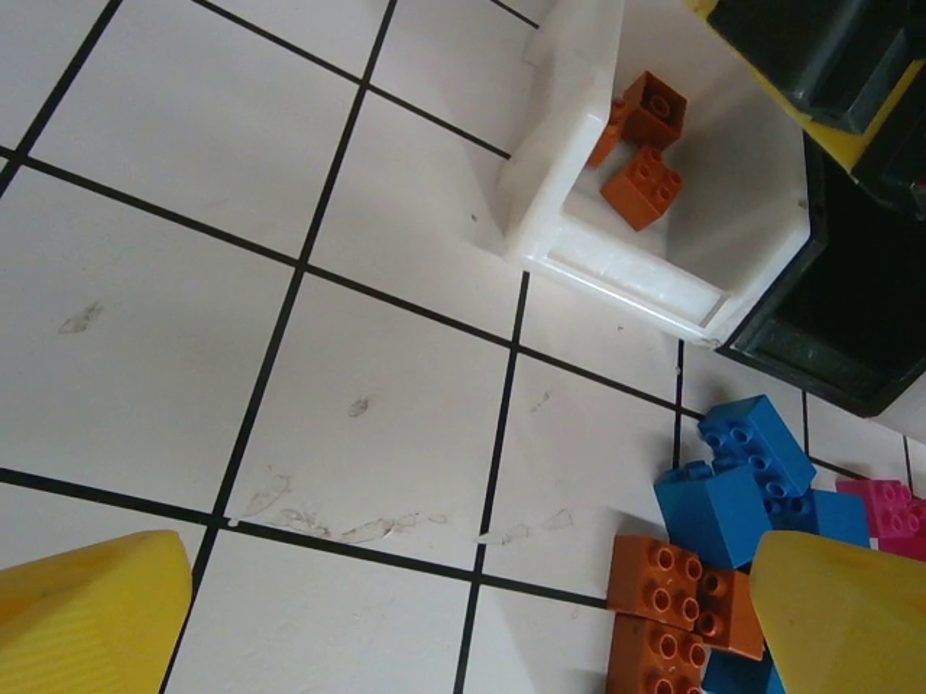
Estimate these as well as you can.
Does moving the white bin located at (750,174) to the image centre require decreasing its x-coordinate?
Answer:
yes
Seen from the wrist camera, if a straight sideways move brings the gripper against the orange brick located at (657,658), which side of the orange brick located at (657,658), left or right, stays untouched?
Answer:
right
